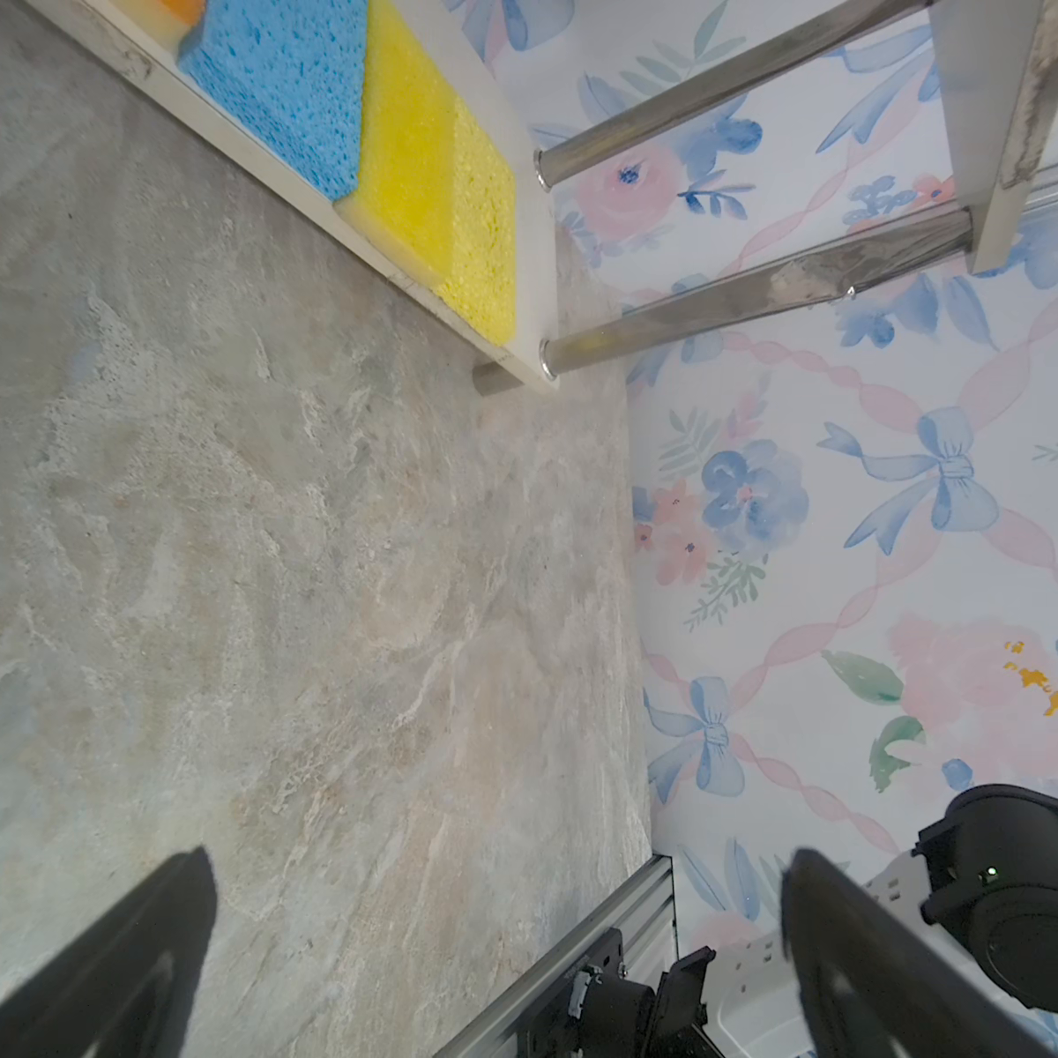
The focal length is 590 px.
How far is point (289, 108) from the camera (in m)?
0.245
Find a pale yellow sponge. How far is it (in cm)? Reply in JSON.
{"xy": [477, 292], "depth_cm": 35.8}
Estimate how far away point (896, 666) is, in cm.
69.5
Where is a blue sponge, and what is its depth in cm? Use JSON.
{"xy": [271, 56], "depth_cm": 23.9}
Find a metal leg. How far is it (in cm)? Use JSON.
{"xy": [830, 273], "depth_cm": 37.2}
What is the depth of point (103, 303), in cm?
25.2
